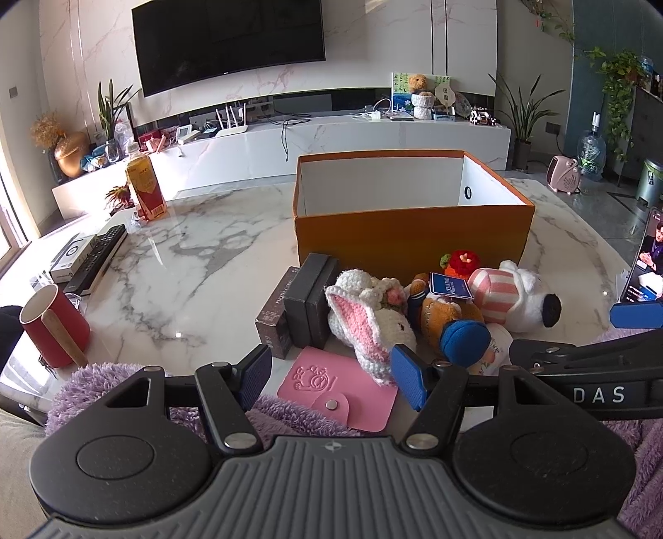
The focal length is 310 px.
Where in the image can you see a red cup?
(54, 327)

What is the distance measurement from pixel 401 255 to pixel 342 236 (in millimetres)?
76

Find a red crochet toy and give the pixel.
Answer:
[462, 262]

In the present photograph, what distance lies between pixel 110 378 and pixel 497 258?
16.80 inches

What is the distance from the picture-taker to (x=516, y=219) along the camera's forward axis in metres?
0.33

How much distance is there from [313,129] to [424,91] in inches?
30.37

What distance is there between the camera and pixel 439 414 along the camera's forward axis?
0.07 m

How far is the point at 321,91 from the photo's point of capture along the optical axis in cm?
177.1

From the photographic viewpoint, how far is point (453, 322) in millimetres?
242

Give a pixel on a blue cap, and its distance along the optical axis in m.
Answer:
[454, 327], 0.238 m

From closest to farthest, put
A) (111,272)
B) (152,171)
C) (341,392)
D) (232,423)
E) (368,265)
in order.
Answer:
(232,423) → (341,392) → (368,265) → (111,272) → (152,171)

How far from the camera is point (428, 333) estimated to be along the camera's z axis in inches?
10.65

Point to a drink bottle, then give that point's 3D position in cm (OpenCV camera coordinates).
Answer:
[145, 189], at (-40.9, -19.4, 56.9)

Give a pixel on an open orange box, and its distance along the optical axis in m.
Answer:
(410,231), 0.332 m

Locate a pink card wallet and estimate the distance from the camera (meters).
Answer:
(340, 387), 0.266 meters

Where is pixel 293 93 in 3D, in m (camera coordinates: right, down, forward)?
(-0.255, -1.212, 1.763)

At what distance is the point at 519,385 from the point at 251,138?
188.7cm

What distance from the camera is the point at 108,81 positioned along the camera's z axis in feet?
4.64

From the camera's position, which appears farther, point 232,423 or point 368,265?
point 368,265

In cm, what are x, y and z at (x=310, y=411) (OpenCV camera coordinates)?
(-1.6, 9.8, 21.1)

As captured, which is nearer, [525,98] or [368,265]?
[368,265]

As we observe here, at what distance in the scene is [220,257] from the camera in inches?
18.60

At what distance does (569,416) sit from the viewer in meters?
0.06
